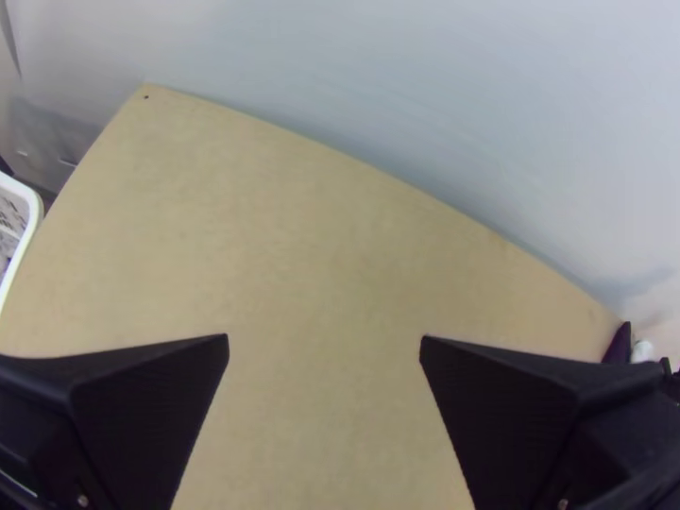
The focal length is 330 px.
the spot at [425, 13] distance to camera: 252 mm
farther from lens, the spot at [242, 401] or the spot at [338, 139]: the spot at [338, 139]
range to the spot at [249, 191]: 369 mm
